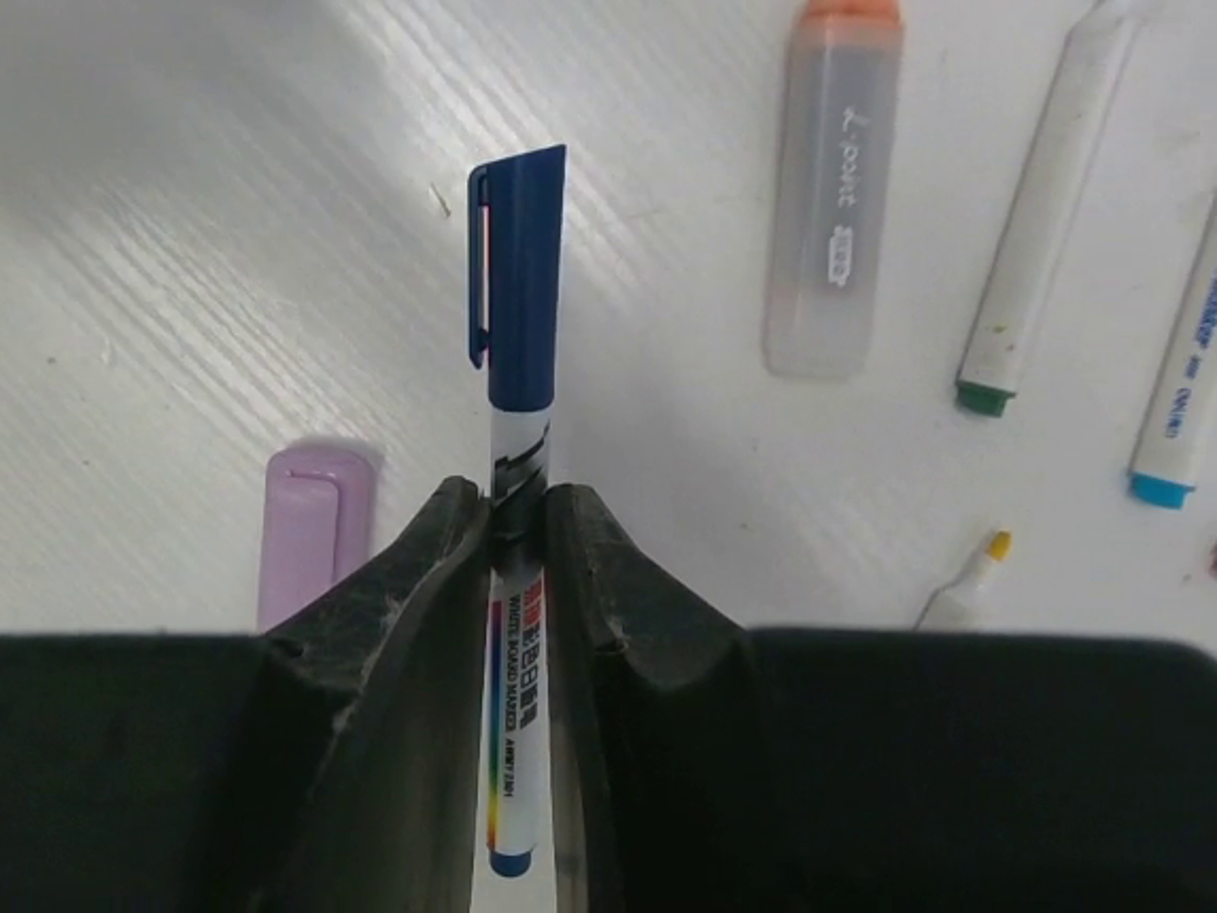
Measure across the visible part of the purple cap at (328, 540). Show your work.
Real size ≈ 2.4 cm
Edge pixels: (264, 536), (368, 543)
Size in the image = √((368 − 264)² + (543 − 536)²) = 104 px
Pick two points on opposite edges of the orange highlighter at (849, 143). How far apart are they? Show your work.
Real size ≈ 2.3 cm
Edge pixels: (784, 137), (891, 147)
Size in the image = √((891 − 784)² + (147 − 137)²) = 107 px
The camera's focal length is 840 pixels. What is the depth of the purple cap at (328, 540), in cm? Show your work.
Depth = focal length × real size / size in the image = 840 × 2.4 / 104 = 19.4 cm
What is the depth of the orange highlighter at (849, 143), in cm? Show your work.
Depth = focal length × real size / size in the image = 840 × 2.3 / 107 = 18.1 cm
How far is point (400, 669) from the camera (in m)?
0.064
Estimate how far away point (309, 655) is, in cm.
7.1
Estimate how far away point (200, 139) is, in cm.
19.2
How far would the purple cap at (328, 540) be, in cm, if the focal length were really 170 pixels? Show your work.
Depth = focal length × real size / size in the image = 170 × 2.4 / 104 = 3.9 cm
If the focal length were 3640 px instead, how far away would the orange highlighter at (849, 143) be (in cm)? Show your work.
Depth = focal length × real size / size in the image = 3640 × 2.3 / 107 = 78.2 cm
